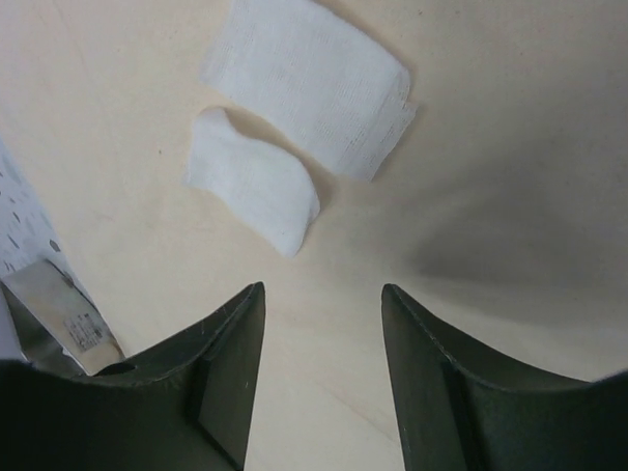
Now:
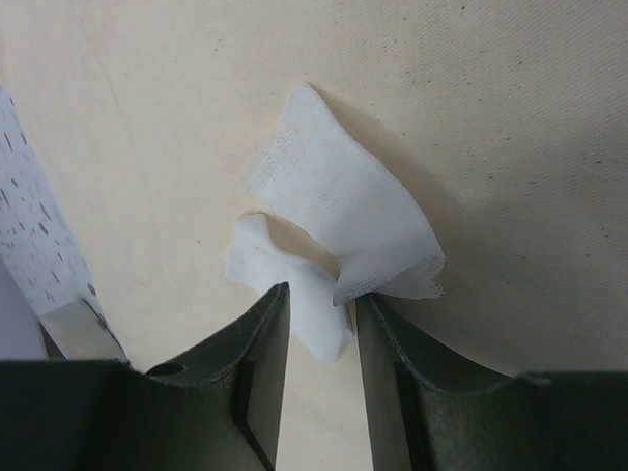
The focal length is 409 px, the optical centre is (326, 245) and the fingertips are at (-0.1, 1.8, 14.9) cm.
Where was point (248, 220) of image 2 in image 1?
[207, 115]
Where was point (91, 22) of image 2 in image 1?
out of view
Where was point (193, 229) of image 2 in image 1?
[153, 141]
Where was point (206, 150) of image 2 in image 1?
[161, 51]
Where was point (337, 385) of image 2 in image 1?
[306, 277]
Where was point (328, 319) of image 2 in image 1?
[294, 205]
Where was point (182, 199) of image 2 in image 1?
[140, 111]
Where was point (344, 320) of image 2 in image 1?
[310, 197]
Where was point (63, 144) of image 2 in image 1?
[10, 79]
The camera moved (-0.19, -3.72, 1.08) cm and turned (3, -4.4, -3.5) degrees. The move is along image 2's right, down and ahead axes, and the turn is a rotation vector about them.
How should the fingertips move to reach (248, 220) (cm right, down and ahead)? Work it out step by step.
Match in image 1: (207, 115)
Lens distortion: small
Corrected for the turn = (207, 115) rotated by (-3, 4.4, 3.5) degrees = (249, 135)
Parallax in y = 135 - 220 = -85 px
Pixels from centre = 135 - 245 = -110 px
Depth = (focal length * move down - pixels from centre * move ahead) / parallax = (409 * (-3.72) - (-110) * 1.08) / (-85) = (-1521.48 - (-118.8)) / (-85) = -1402.68 / (-85) = 16.5 cm
Right of the camera = (x - centre x) * depth / focal length = (248 - 326) * 16.5 / 409 = -3.1 cm
Down from the camera = (y - centre y) * depth / focal length = (220 - 245) * 16.5 / 409 = -1.0 cm
From the fingertips = (right, down, depth) - fingertips = (-3.1, -1.0, 16.5) - (-0.1, 1.8, 14.9) = (-3.0, -2.8, 1.6) cm
Between the fingers? no
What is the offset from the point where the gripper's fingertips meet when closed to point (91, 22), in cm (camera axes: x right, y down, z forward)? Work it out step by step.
Match in image 1: out of view, so can't triangulate
Depth by eye ~ 18.1 cm
Right of the camera ~ -10.6 cm
Down from the camera ~ -10.0 cm
From the fingertips = (right, down, depth) - fingertips = (-10.6, -10.0, 18.1) - (-0.1, 1.8, 14.9) = (-10.5, -11.8, 3.2) cm
Between the fingers? no
